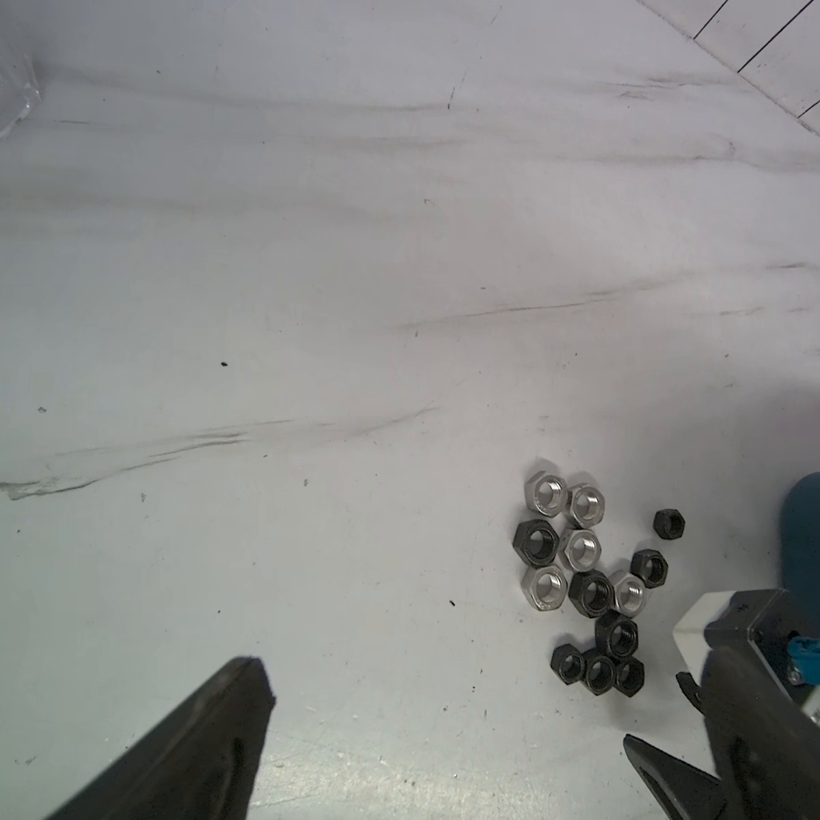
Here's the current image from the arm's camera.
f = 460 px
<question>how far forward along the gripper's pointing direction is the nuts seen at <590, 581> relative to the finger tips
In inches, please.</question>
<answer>Roughly 5.7 in</answer>
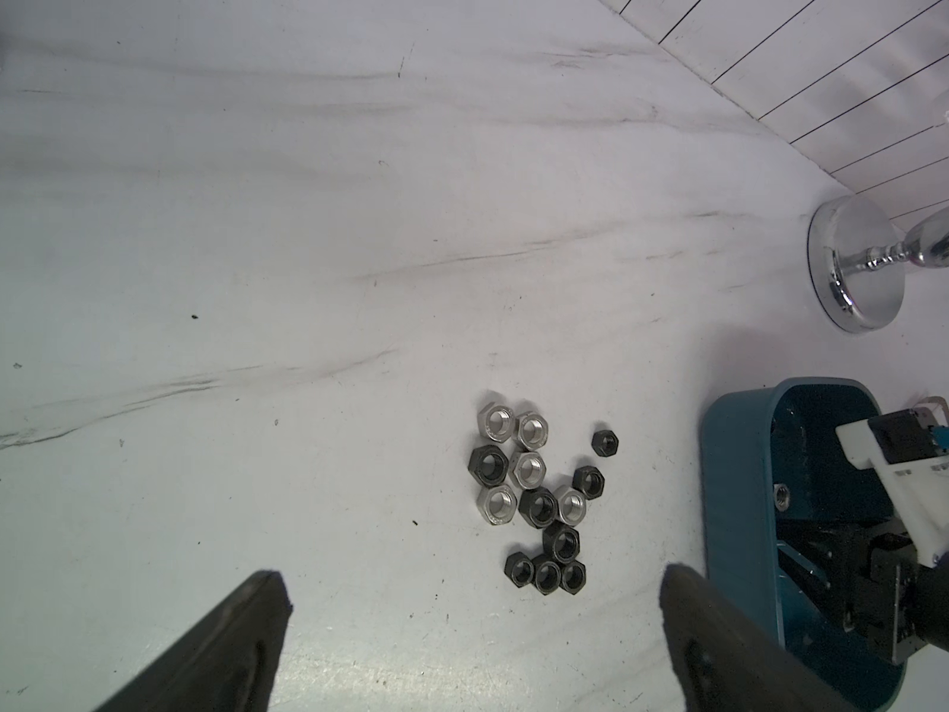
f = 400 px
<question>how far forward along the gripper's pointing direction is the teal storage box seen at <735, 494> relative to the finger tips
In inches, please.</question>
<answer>Roughly 6.8 in</answer>
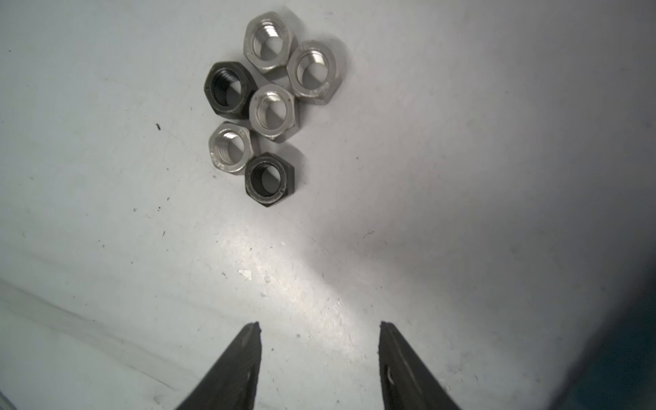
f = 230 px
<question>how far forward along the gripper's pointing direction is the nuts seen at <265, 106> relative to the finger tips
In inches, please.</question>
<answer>Roughly 2.6 in</answer>
